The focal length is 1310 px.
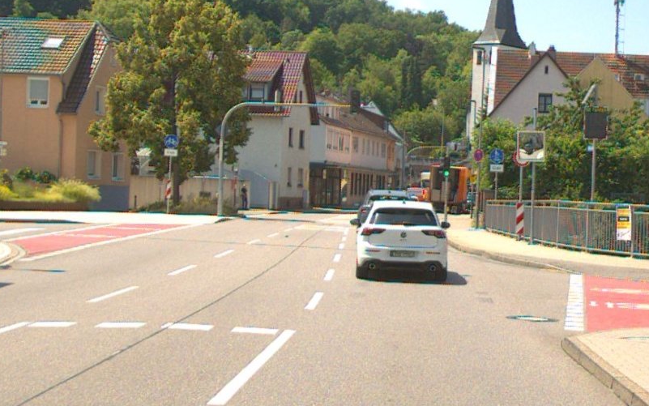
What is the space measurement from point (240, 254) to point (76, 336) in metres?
17.8

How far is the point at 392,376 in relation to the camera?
454 inches

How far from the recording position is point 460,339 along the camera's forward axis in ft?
49.2

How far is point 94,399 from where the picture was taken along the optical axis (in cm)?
977

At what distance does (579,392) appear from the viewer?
1070 centimetres

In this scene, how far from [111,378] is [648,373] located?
450 cm

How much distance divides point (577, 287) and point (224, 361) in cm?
1383

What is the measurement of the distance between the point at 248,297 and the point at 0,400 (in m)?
10.1

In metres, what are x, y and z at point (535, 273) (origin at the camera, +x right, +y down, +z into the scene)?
(4.52, 1.45, 27.77)

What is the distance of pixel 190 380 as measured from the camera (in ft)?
35.3

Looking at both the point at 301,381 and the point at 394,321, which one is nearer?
the point at 301,381

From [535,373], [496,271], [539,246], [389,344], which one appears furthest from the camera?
[539,246]

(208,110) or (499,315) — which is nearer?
(499,315)

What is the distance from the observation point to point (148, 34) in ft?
220

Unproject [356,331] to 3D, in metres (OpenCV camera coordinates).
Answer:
(0.38, 1.43, 15.34)

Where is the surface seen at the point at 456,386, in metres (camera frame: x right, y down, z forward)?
(1.13, 1.50, 11.18)

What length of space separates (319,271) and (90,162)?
151 feet

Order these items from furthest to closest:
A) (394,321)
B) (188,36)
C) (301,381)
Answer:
(188,36) > (394,321) > (301,381)

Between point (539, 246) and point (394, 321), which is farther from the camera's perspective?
point (539, 246)

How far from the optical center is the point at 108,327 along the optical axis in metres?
14.9

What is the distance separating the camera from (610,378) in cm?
1144

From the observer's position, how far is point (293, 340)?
1412cm

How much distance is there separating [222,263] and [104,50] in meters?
45.3
